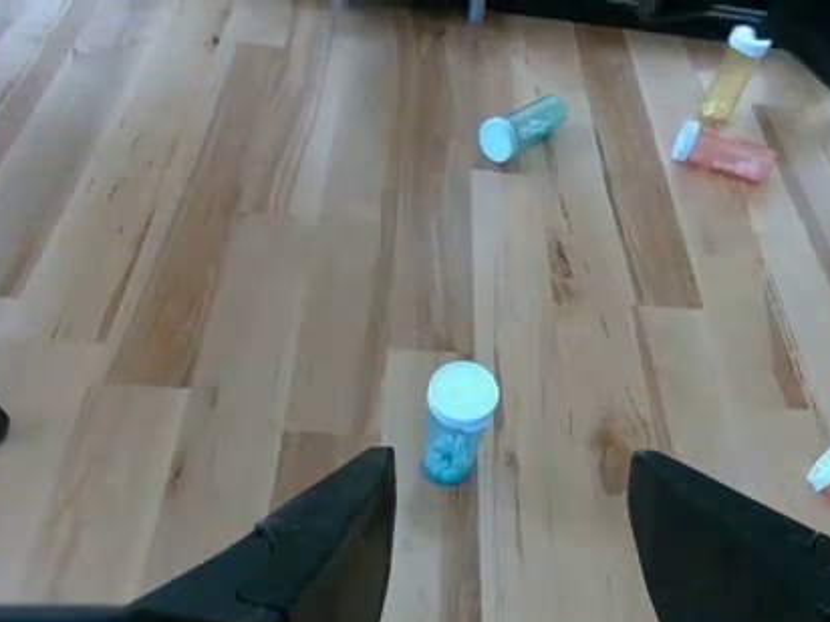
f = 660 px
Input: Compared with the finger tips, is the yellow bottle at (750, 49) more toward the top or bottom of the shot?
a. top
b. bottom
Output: a
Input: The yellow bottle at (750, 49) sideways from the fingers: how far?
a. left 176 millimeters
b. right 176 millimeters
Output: b
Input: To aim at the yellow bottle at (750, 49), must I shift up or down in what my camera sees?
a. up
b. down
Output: a
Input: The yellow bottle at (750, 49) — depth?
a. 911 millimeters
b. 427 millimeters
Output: b
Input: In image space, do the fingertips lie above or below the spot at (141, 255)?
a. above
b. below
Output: b
